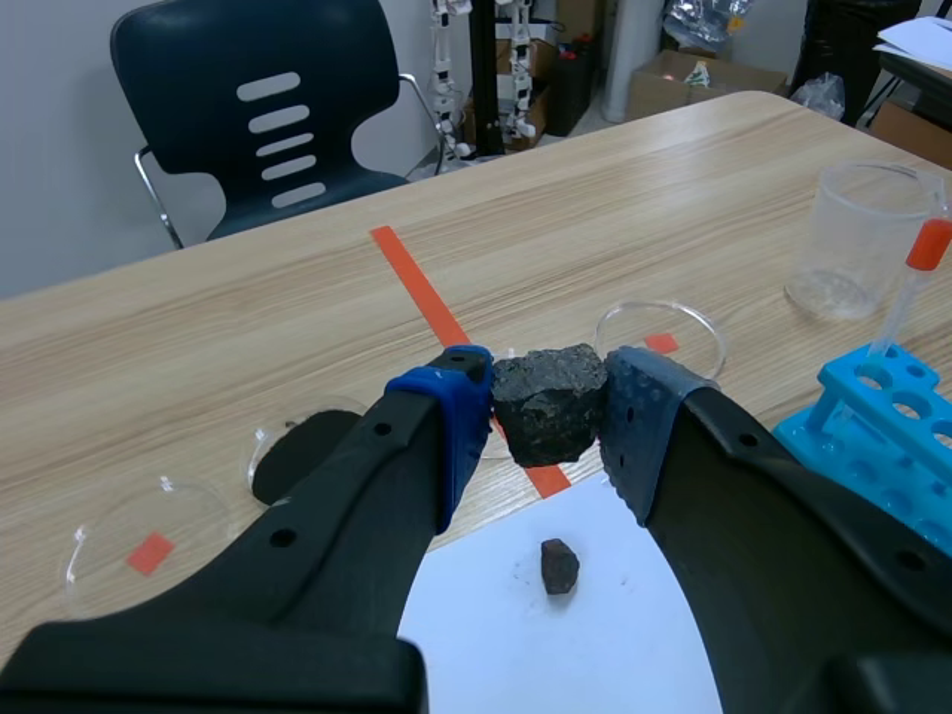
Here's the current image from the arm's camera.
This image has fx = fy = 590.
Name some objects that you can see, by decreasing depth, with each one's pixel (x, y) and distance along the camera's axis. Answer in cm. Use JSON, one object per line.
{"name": "cardboard box", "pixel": [537, 113], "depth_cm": 231.4}
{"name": "cardboard box", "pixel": [542, 54], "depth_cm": 226.0}
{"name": "cardboard box", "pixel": [658, 87], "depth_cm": 225.3}
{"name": "black trash bag", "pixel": [839, 39], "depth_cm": 195.4}
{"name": "black chair", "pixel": [267, 98], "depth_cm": 101.0}
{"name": "clear petri dish", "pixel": [679, 332], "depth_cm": 43.8}
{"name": "clear petri dish", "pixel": [274, 427], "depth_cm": 39.2}
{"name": "clear plastic cup", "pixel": [866, 217], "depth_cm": 37.9}
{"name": "clear petri dish", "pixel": [155, 537], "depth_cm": 33.8}
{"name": "white paper", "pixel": [482, 622], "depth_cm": 29.8}
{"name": "blue test tube rack", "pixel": [881, 430], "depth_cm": 28.9}

